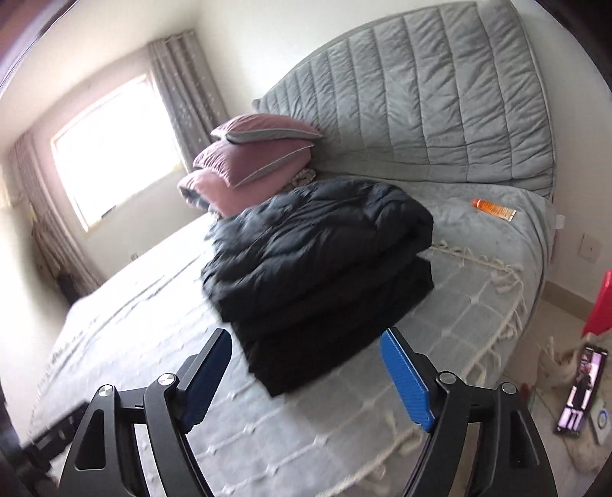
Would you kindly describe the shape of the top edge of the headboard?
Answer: The top edge of the headboard is curved.
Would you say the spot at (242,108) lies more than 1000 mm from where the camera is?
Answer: yes
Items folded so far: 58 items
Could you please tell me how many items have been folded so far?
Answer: So far, 58 items have been folded.
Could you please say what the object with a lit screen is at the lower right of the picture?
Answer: It is a phone.
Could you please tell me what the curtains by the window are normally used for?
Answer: They are normally used to block light and give privacy.
